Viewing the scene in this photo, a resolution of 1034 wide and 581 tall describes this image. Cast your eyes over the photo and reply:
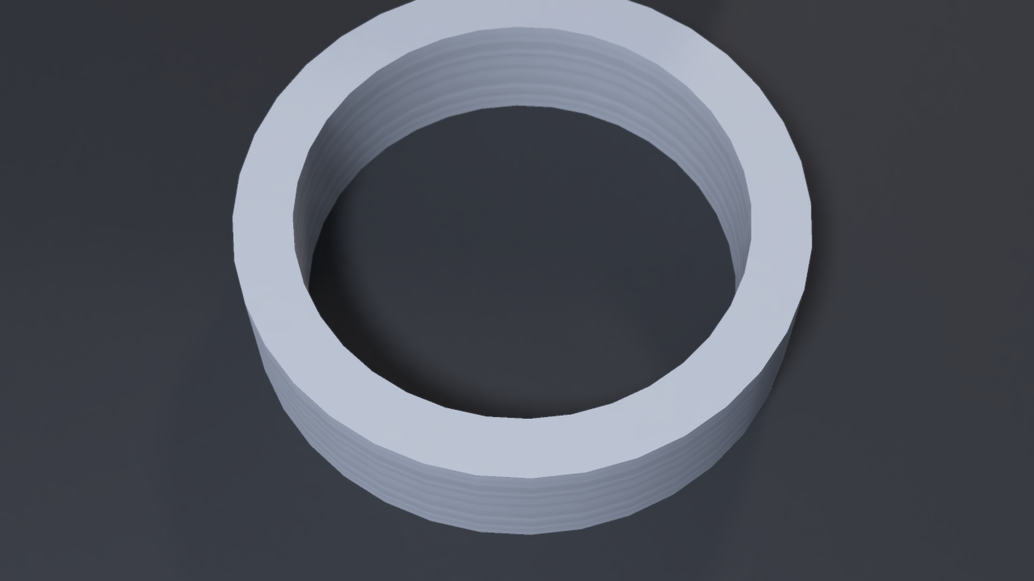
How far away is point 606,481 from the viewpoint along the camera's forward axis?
0.266m

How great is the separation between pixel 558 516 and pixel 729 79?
8.2 centimetres

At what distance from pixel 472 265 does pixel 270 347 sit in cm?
4.9

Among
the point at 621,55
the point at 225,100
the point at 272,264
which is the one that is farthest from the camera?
the point at 225,100

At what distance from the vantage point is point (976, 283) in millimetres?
304

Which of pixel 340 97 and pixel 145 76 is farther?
pixel 145 76

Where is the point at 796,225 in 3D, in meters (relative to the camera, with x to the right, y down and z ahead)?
(0.046, -0.011, 0.282)

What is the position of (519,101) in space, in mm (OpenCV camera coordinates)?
(0, -36, 321)

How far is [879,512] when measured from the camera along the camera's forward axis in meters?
0.283

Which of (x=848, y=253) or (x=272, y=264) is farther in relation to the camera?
(x=848, y=253)

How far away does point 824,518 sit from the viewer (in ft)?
0.926

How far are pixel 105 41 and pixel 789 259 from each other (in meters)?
0.141

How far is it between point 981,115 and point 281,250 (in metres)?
0.135

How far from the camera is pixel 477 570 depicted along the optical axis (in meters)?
0.278

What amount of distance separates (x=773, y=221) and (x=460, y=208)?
0.060 meters

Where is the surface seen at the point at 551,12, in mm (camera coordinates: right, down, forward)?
(6, -49, 303)

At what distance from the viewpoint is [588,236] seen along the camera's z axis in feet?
1.013

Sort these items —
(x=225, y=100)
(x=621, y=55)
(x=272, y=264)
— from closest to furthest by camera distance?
(x=272, y=264), (x=621, y=55), (x=225, y=100)

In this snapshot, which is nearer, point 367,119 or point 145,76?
point 367,119

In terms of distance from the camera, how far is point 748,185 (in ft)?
0.937

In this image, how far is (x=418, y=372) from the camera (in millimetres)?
296

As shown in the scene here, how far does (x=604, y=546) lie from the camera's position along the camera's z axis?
28.0 cm
